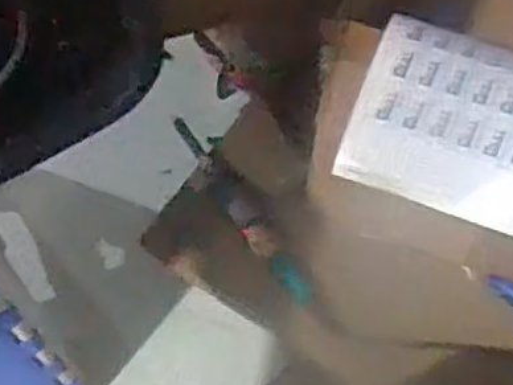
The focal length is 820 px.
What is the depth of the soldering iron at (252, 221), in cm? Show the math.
Edges: (180, 117), (311, 300)
True span across the view ≈ 17.1 cm
Span in pixels = √((311 - 180)² + (300 - 117)²) = 225 px
Depth = focal length · true span / span in pixels = 820 · 17.1 / 225 = 62.3 cm
